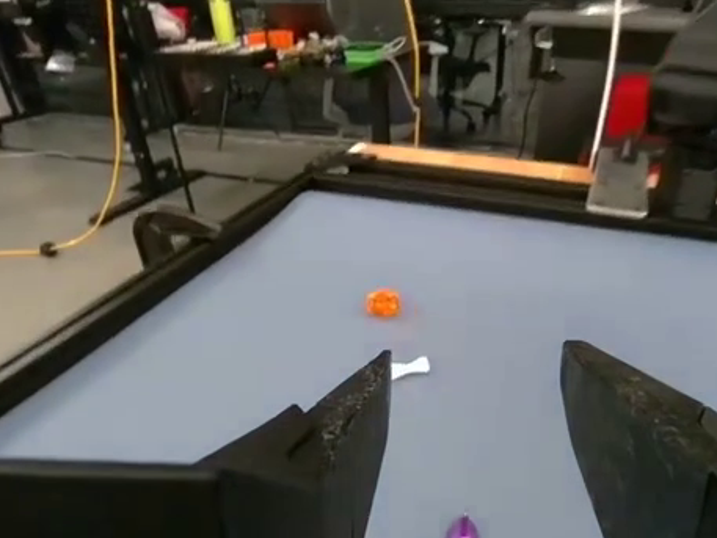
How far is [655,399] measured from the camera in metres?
0.07

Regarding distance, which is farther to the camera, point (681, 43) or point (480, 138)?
point (480, 138)

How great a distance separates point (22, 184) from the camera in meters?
3.16

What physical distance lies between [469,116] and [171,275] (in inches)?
118.77

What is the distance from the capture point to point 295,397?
278mm

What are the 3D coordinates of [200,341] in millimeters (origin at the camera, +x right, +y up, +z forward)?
(-98, -45, 330)

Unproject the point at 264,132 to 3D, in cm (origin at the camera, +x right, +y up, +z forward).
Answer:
(-63.3, 93.3, 358.8)

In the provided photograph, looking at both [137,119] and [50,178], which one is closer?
[137,119]

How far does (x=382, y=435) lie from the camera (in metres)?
0.09

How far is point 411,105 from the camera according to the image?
7.063 ft

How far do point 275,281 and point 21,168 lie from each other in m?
3.66

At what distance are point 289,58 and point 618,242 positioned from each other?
1.73 m

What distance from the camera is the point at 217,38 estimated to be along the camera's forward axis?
222.4cm

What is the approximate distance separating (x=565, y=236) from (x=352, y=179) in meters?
0.23

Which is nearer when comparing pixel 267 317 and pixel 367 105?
pixel 267 317

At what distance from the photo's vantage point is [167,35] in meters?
2.17

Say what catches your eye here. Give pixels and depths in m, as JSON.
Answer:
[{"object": "white stick", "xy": [410, 367], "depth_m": 0.291}]

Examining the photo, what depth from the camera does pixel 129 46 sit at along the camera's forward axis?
6.732 feet
